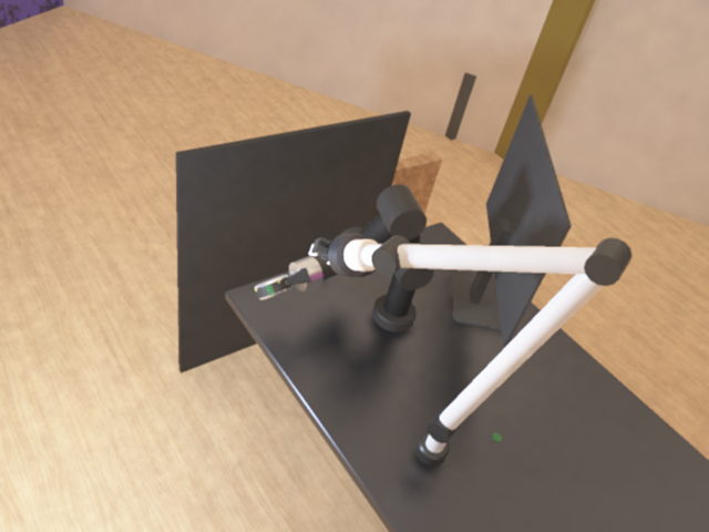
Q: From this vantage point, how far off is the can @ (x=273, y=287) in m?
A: 1.39 metres
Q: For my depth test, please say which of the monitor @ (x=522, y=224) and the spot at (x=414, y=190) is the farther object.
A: the spot at (x=414, y=190)
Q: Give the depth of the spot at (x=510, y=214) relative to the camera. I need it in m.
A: 1.62 metres
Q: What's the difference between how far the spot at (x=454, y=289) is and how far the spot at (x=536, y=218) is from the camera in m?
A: 0.37 metres
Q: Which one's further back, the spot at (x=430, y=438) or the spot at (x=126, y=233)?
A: the spot at (x=126, y=233)
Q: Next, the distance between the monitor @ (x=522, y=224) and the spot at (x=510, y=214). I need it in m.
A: 0.13 metres
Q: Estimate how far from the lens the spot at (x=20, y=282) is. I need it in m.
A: 2.37 metres
